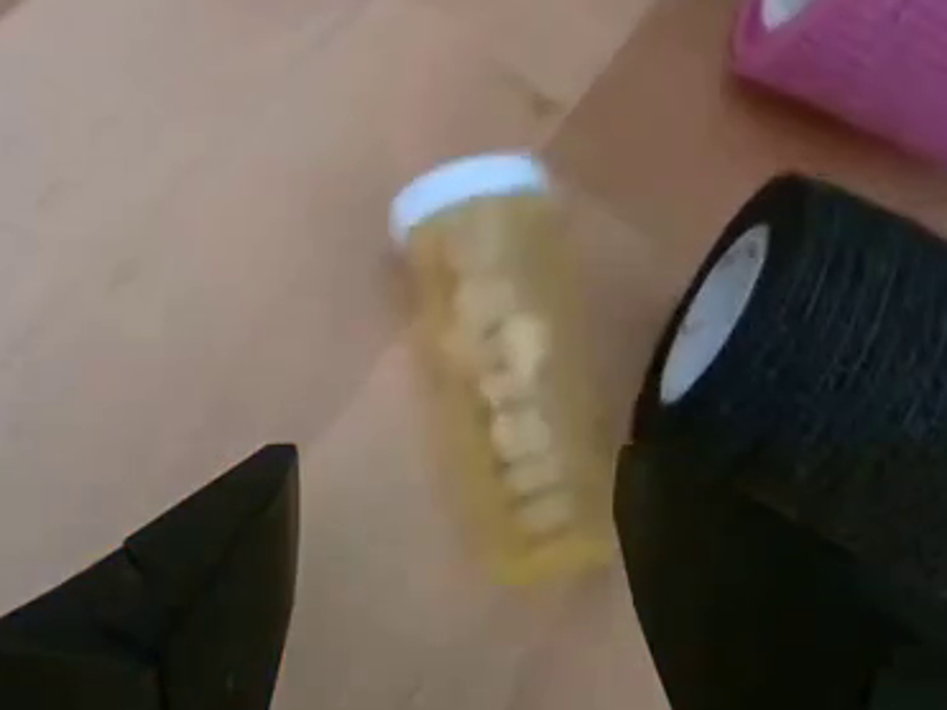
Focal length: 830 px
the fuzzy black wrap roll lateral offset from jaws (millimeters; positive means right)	+61
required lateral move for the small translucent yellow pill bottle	right
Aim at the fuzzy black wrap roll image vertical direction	up
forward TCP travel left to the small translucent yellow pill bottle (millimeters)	32
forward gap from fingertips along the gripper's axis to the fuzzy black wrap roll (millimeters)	12
